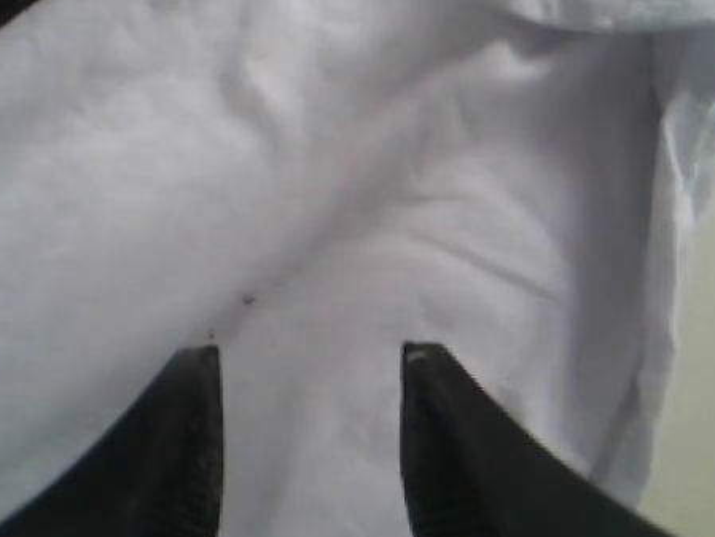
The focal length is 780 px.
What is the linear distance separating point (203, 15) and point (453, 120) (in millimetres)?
82

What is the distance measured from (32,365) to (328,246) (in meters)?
0.088

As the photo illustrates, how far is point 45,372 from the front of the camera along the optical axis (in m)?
0.212

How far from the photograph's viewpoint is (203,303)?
21.8 centimetres

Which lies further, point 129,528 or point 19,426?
point 19,426

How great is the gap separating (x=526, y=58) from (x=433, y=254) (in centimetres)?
7.0

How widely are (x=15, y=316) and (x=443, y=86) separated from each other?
0.466ft

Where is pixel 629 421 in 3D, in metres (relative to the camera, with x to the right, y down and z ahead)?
(0.074, 0.041, 0.228)

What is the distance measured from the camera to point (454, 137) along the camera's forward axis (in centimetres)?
23.8

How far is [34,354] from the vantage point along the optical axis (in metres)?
0.213

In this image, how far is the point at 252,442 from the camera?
0.215m

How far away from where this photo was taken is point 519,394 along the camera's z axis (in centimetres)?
22.5

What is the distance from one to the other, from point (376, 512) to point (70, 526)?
0.492ft

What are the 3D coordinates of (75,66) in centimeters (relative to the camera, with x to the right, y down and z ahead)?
(-8.1, -5.8, 21.8)

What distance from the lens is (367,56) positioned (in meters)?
0.237

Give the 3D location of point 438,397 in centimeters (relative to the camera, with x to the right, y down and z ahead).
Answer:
(1.0, 1.7, 10.6)

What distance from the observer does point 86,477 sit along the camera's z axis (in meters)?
0.081

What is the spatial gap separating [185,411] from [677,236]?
0.173 meters

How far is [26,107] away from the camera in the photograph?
0.219 meters

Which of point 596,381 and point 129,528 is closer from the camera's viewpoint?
point 129,528

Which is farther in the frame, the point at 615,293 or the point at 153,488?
the point at 615,293
